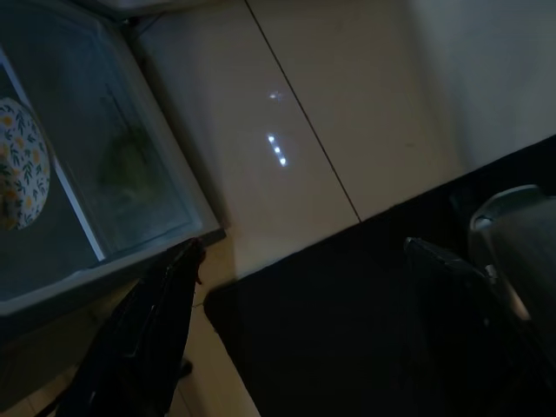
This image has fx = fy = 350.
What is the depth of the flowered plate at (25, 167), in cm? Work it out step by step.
True span ≈ 16.4 cm
Edge pixels: (25, 109), (25, 227)
Apparent span = 227 − 109 = 118 px
Depth = focal length × true span / apparent span = 350 × 16.4 / 118 = 48.6 cm
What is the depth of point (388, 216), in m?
0.65
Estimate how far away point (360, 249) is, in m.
0.67
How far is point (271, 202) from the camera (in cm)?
70.8
